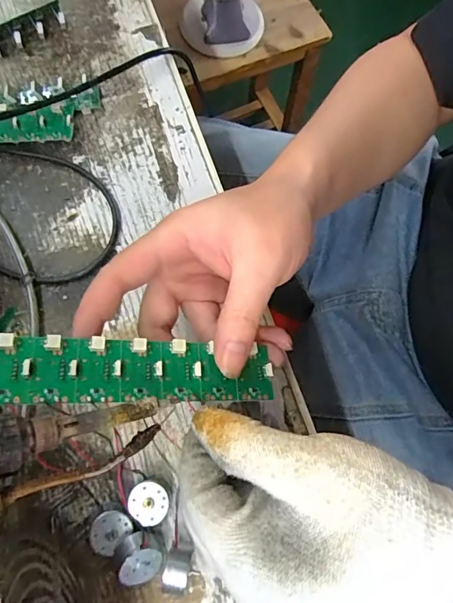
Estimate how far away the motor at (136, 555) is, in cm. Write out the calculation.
Endpoints: (139, 530), (139, 586)
Actual size ~ 3.0 cm
Apparent size = 586 - 530 = 56 px
Focal length ~ 430 px
Distance from the camera = focal length * actual size / apparent size = 430 * 3.0 / 56 = 23.0 cm
